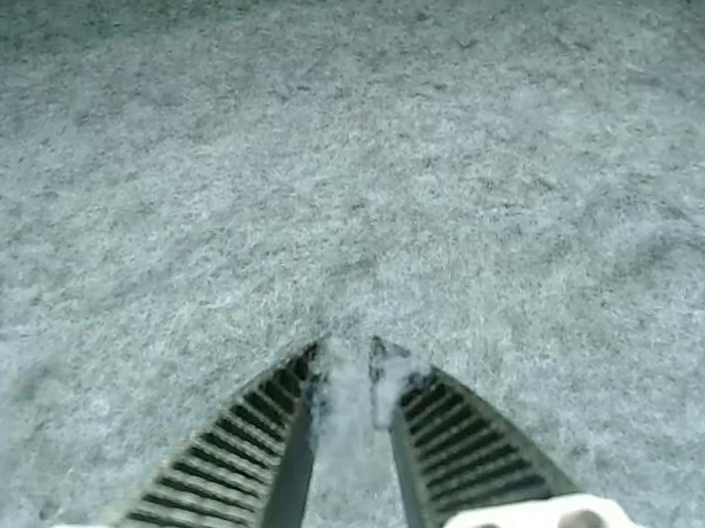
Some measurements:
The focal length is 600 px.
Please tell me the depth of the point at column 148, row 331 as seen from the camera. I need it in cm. 19.8
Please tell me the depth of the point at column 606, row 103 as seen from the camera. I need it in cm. 25.1
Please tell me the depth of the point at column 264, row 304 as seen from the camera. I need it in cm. 20.3
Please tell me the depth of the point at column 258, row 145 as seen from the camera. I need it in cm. 24.2
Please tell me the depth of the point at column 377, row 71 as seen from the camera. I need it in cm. 26.4
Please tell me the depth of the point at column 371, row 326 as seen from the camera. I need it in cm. 19.8
